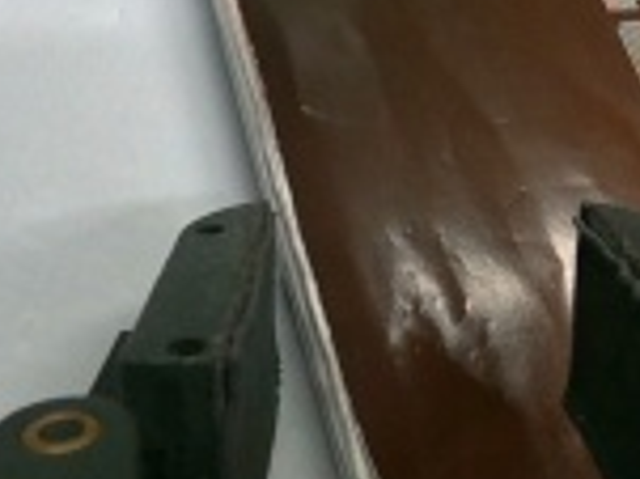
Q: Say the depth of the point at [192, 103].
Options: 201 millimeters | 73 millimeters | 121 millimeters
A: 121 millimeters
Q: Where along the depth axis is the point at [23, 23], counting from the camera?
Options: 119 millimeters | 57 millimeters
A: 119 millimeters
Q: Depth comparison between the point at [417, 65] and the point at [150, 421]: which is farther?
Options: the point at [150, 421] | the point at [417, 65]
A: the point at [417, 65]
Q: Depth reading at the point at [82, 430]?
Options: 68 millimeters | 98 millimeters
A: 68 millimeters
